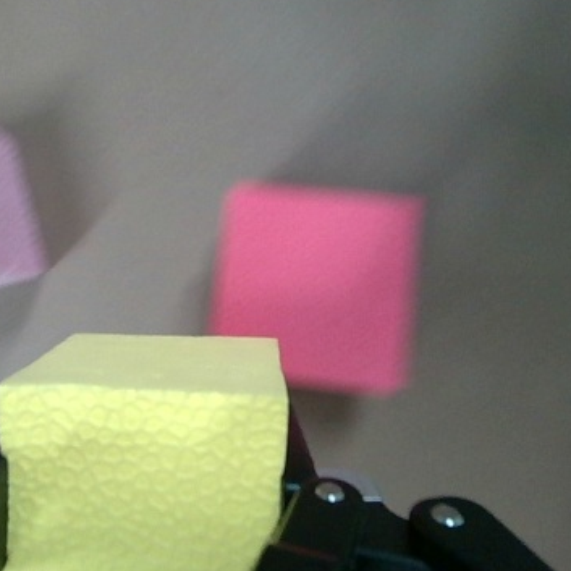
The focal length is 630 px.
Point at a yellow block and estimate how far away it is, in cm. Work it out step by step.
Pixel: (143, 460)
Edges: (7, 465), (285, 465)
Span in pixels = 285 − 7 = 278 px
True span ≈ 5.5 cm
Depth = focal length × true span / span in pixels = 630 × 5.5 / 278 = 12.5 cm
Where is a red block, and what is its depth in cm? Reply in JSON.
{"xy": [317, 288], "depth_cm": 19.7}
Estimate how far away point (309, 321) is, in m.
0.197
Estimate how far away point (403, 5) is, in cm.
26.6
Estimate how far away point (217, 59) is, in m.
0.270
